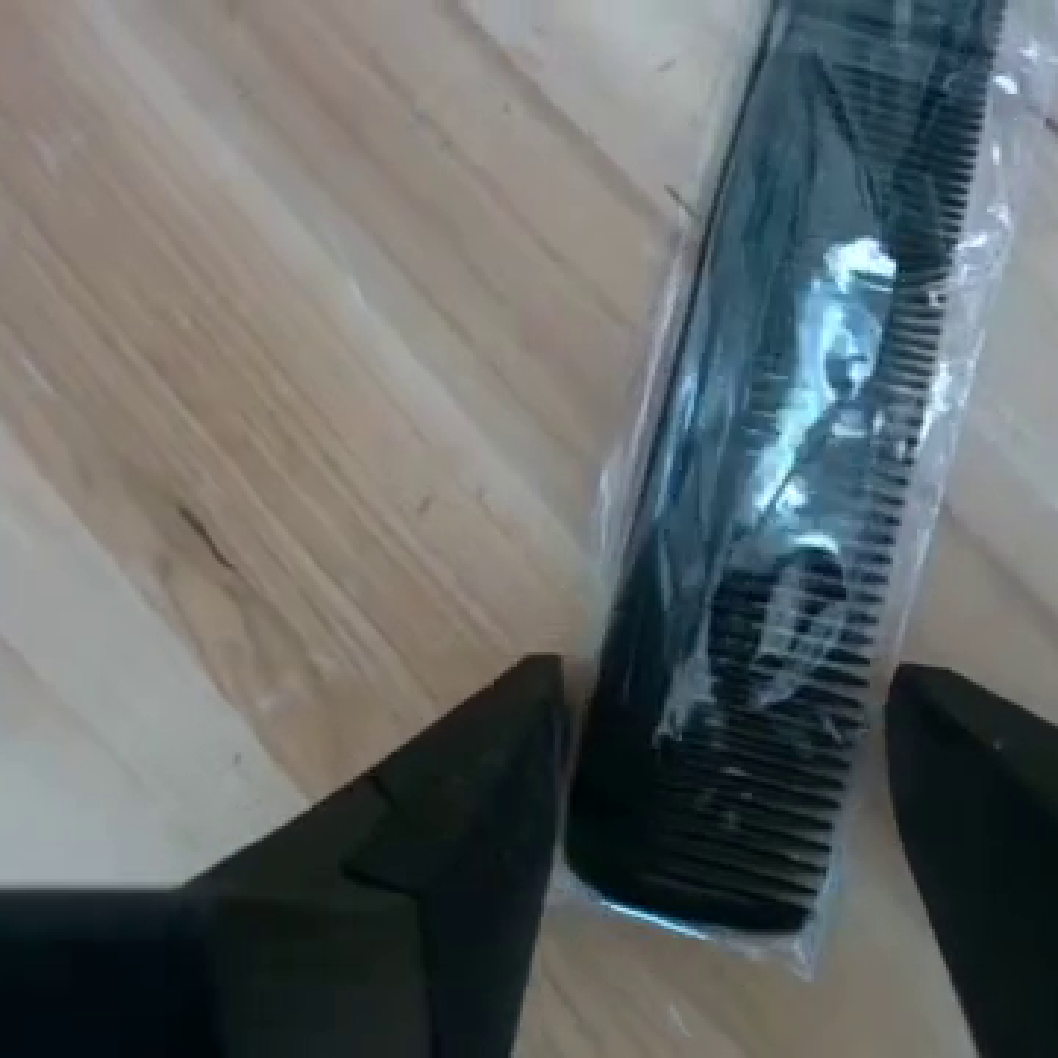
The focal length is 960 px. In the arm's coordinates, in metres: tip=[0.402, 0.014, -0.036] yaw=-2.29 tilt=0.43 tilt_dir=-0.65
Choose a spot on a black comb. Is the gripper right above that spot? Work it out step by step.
Black comb: pixel (730, 709)
Where the gripper would land: (730, 694)
Error right in the picture ≈ -0.002 m
Error up in the picture ≈ 0.001 m
Picture right, in the arm's axes = (cos(yaw), sin(yaw)) = (cos(-2.29), sin(-2.29)) = (-0.659, -0.752)
Picture up, in the arm's axes = (-sin(yaw), cos(yaw)) = (0.752, -0.659)
Move = error right × picture right + error up × picture up = -0.002 × (-0.659, -0.752) + 0.001 × (0.752, -0.659) = (0.002, 0.001) m
Target = tip + move = (0.402, 0.014) + (0.002, 0.001) = (0.404, 0.015) m
Length of the move = √(0.002² + 0.001²) = 0.002 m
Lined up (within 0.02 m)? 0.002 < 0.02, so yes
